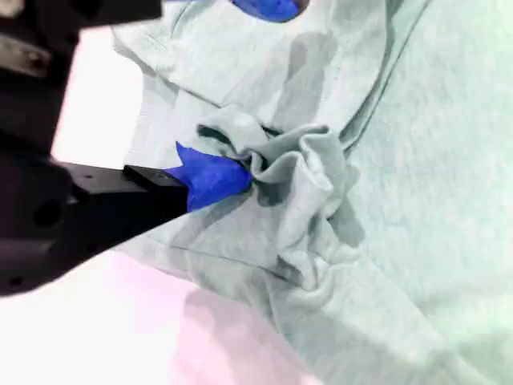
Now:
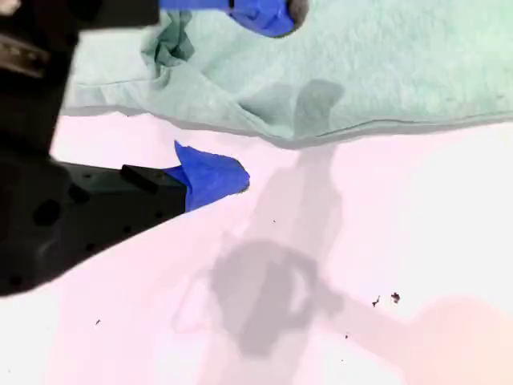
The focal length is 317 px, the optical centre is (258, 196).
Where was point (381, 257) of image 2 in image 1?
out of view
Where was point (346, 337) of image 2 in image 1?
out of view
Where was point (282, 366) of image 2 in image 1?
out of view
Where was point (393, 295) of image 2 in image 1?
out of view
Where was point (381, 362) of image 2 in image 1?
out of view
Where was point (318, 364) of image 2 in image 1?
out of view
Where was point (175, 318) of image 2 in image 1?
out of view
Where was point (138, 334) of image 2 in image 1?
out of view
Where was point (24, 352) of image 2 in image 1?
out of view
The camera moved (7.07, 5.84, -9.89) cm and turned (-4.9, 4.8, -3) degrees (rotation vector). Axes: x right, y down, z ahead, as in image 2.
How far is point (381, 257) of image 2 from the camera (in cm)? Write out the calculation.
Same point in image 1: out of view, so can't triangulate
Estimated depth ≈ 10.6 cm
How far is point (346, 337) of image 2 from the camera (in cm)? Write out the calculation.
Same point in image 1: out of view, so can't triangulate
Estimated depth ≈ 10.9 cm
